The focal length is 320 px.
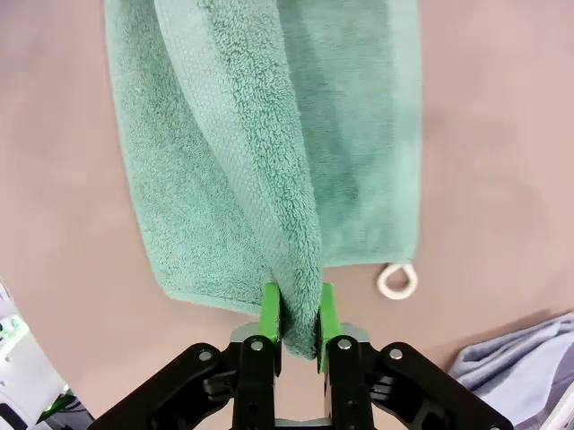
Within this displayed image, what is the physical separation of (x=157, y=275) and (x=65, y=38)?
0.181m

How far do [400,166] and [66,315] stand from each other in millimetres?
302

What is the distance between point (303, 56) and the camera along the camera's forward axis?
16.2 centimetres

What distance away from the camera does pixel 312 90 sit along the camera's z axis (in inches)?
6.69

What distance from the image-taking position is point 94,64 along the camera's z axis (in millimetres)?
162

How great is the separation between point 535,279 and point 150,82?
334 mm

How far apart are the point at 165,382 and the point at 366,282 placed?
0.544 ft

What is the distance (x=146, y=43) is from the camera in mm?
159

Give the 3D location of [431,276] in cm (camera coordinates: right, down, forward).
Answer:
(10.5, 4.1, 22.1)

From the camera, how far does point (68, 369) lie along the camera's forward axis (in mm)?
274

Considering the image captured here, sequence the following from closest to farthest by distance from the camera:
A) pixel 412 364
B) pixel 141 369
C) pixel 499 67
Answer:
pixel 412 364
pixel 499 67
pixel 141 369

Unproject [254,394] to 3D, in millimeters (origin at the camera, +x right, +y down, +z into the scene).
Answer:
(-10, 48, 81)

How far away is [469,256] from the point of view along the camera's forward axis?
0.215m

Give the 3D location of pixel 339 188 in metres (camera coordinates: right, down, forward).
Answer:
(0.030, -0.019, 0.192)

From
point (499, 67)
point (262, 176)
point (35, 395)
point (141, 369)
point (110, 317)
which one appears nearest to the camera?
point (262, 176)

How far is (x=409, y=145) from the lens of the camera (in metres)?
0.183

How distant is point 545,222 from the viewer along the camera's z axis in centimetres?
20.5

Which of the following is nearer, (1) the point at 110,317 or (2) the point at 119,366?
(1) the point at 110,317

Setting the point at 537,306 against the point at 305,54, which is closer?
the point at 305,54

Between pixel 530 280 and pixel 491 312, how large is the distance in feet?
0.150

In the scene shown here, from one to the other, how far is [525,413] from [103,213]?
0.506 meters

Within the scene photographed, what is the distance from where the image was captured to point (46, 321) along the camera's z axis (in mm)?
246

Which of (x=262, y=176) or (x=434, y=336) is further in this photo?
(x=434, y=336)
